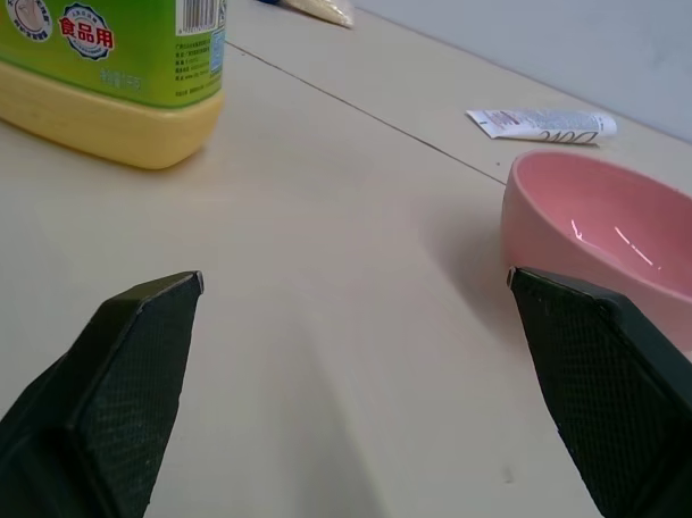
Farther one, the bowl at column 617, row 243 or point column 190, row 131?
The bowl at column 617, row 243 is further.
Of point column 656, row 190 and point column 490, row 127, which has the smaller depth?
Looks like point column 656, row 190.
Tell me the distance from the viewpoint to point column 559, row 280.
About 87 mm.
